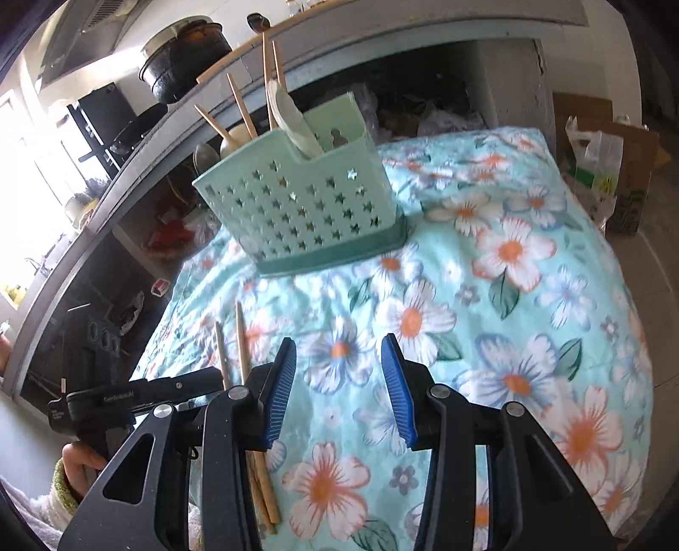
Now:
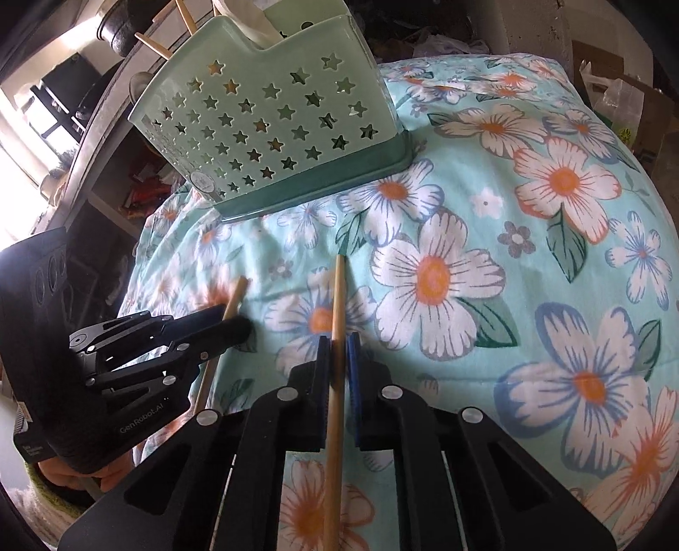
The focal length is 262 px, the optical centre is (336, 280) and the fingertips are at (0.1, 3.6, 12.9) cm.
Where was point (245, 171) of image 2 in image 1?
[285, 242]
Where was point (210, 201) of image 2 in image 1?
[252, 258]
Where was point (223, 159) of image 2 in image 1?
[270, 231]
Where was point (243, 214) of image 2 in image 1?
[279, 272]
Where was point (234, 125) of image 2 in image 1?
[282, 208]
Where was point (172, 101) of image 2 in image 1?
[236, 182]
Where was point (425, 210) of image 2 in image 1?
[410, 277]
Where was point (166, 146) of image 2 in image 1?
[224, 213]
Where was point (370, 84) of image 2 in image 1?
[378, 189]
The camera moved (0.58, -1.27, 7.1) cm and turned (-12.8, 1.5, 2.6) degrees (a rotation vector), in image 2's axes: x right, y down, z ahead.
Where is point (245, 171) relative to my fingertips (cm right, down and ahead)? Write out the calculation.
In image 1: (285, 242)
Lens distortion: too large to triangulate
Depth by eye ≈ 16.8 cm
Right of the camera ≈ -6.6 cm
Down from the camera ≈ -7.8 cm
Offset = (right, down, depth) - fingertips = (-6.6, -7.8, 16.8) - (0.1, 3.6, 12.9) = (-6.7, -11.4, 3.9) cm
Between the fingers? no
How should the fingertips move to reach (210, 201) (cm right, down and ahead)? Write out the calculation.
In image 1: (252, 258)
Lens distortion: too large to triangulate
Depth by eye ≈ 21.0 cm
Right of the camera ≈ -11.4 cm
Down from the camera ≈ -7.2 cm
Offset = (right, down, depth) - fingertips = (-11.4, -7.2, 21.0) - (0.1, 3.6, 12.9) = (-11.5, -10.8, 8.1) cm
Between the fingers? no
